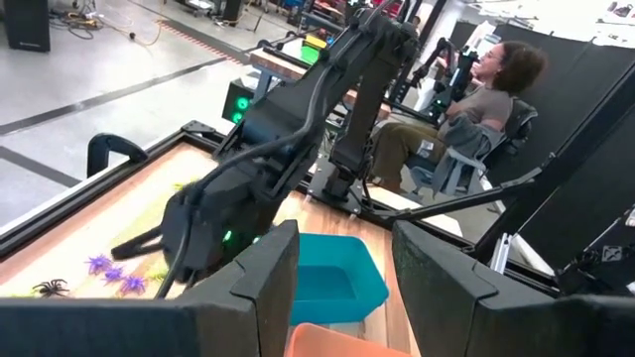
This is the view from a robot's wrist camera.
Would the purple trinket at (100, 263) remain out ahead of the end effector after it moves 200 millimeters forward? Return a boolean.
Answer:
true
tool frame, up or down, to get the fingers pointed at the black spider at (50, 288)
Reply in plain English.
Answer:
For pointing at the black spider at (50, 288), the required vertical shift in gripper coordinates is down.
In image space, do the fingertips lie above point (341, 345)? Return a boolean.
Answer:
True.
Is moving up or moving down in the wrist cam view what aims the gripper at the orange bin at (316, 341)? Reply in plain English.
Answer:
To point straight at the orange bin at (316, 341), the robot's hand shifts in its camera picture down.
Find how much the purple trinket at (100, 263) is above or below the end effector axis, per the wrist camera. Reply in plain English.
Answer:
For the arm to point straight at the purple trinket at (100, 263), its up/down shift in the gripper's own frame is 191 millimeters down.
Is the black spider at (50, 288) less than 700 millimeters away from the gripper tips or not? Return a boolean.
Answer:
true
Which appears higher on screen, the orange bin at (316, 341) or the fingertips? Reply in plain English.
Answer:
In the picture, the fingertips appear higher than the orange bin at (316, 341).
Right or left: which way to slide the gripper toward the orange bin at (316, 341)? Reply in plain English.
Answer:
For alignment with the orange bin at (316, 341), the direction of travel is left.
